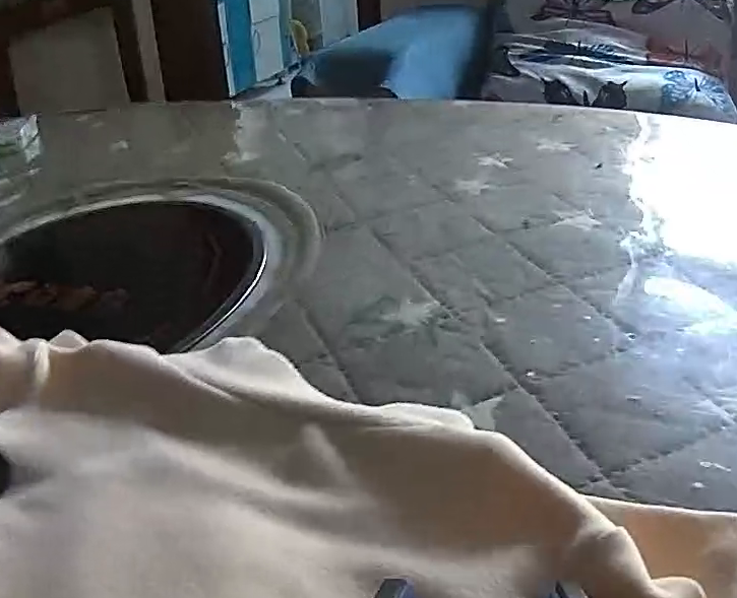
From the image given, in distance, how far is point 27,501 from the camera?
0.201m

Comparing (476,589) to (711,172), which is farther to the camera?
(711,172)

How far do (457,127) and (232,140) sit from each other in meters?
0.169

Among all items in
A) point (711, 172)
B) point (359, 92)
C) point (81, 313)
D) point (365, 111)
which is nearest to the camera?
point (81, 313)

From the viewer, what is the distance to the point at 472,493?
16.4cm

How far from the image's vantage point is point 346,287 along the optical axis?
333mm

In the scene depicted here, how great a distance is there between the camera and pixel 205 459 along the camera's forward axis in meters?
0.190

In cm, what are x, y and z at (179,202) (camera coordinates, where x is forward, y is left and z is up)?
(46.5, 11.9, 6.3)

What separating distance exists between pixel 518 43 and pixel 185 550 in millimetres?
1796

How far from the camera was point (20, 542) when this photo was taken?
0.596 feet

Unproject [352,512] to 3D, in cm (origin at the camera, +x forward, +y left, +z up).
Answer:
(16.8, 0.4, -4.8)

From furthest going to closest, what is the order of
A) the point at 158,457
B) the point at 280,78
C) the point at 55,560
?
1. the point at 280,78
2. the point at 158,457
3. the point at 55,560

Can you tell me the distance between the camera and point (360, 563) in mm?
155

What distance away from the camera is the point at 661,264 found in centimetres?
32.5

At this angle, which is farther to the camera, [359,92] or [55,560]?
[359,92]

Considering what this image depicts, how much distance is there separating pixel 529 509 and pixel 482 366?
0.116m

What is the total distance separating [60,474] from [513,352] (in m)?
0.163

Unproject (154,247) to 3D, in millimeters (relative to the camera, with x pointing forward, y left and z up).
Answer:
(413, 120, 31)

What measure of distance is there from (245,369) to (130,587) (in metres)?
0.083

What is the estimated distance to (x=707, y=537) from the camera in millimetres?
151

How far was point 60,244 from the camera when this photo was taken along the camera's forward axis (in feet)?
1.449

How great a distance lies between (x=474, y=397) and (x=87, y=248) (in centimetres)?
27.7

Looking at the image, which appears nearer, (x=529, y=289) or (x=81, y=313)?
(x=529, y=289)
